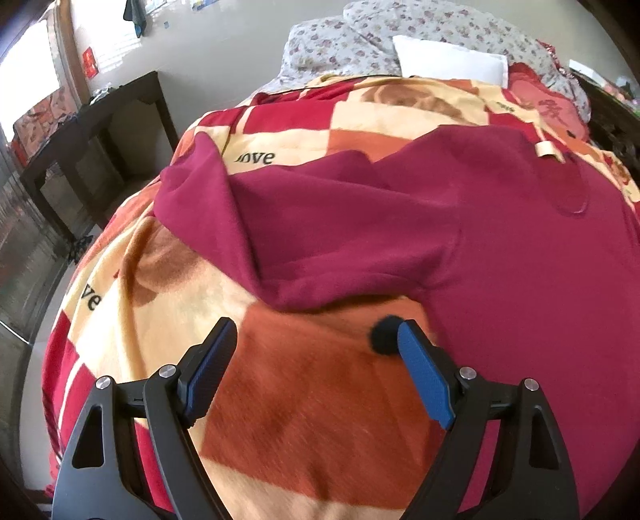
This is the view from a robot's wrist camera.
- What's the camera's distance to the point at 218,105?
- Roughly 1.142 meters.
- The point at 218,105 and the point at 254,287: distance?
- Roughly 1.468 meters.
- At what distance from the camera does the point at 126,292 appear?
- Roughly 0.144 meters.
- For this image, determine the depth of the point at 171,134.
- Roughly 1.282 meters.
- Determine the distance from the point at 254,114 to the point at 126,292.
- Roughly 0.271 meters.
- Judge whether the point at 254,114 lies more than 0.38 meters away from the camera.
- No.
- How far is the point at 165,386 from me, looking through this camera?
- Roughly 0.062 meters.
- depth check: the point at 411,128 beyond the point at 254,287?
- Yes.
